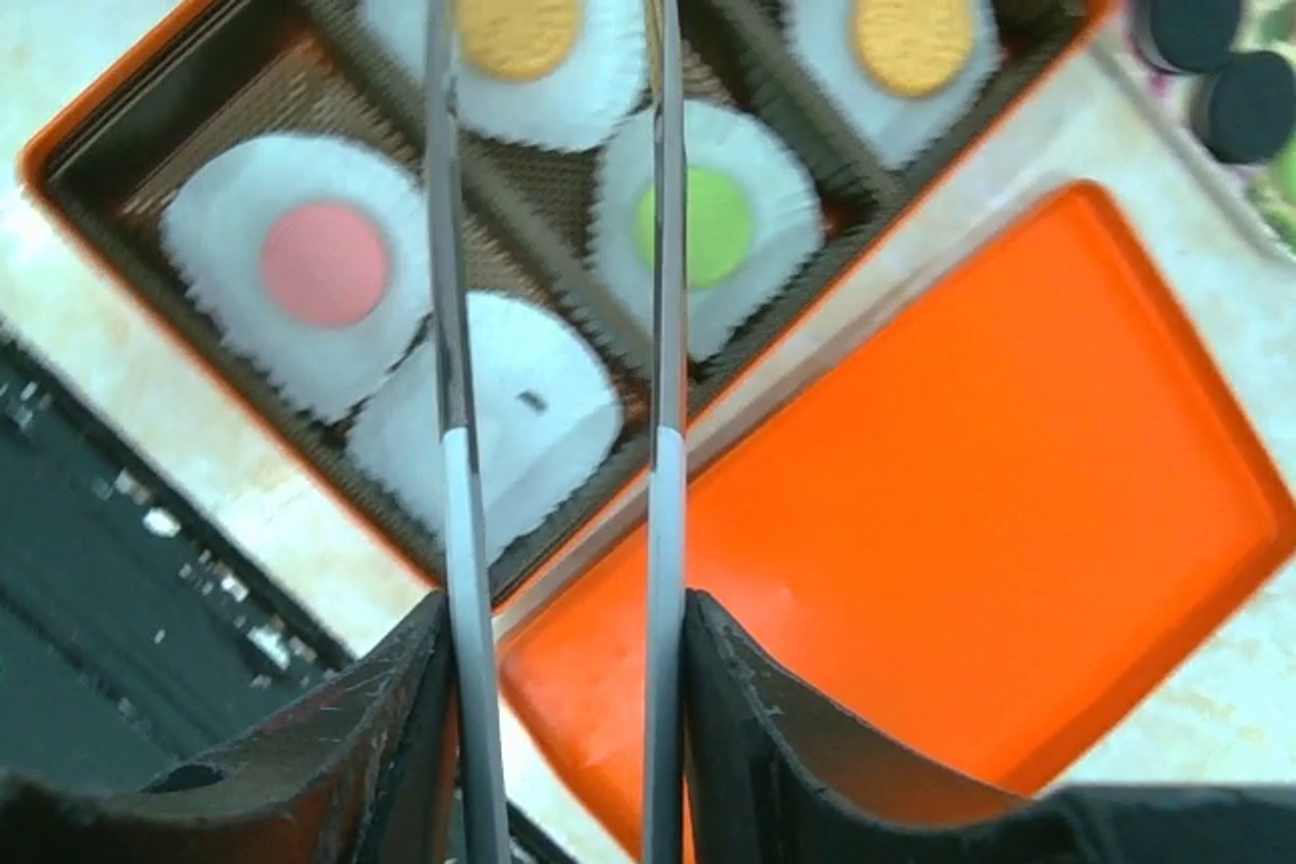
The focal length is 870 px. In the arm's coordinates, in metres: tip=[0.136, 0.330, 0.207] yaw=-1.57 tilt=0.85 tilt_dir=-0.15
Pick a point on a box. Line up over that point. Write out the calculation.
Box: at (69, 171)
Spot straight below the gripper: (499, 524)
Error right in the picture: about -0.134 m
Error up in the picture: about 0.112 m
Picture right, in the arm's axes = (cos(yaw), sin(yaw)) = (cos(-1.57), sin(-1.57)) = (0.001, -1.000)
Picture up, in the arm's axes = (-sin(yaw), cos(yaw)) = (1.000, 0.001)
Move = error right * picture right + error up * picture up = -0.134 * (0.001, -1.000) + 0.112 * (1.000, 0.001) = (0.112, 0.134) m
New position = tip + move = (0.136, 0.330) + (0.112, 0.134) = (0.248, 0.464) m
Distance to move = sqrt(0.112^2 + 0.134^2) = 0.175 m
Lined up before the move (within 0.02 m)? 0.175 >= 0.02, so no
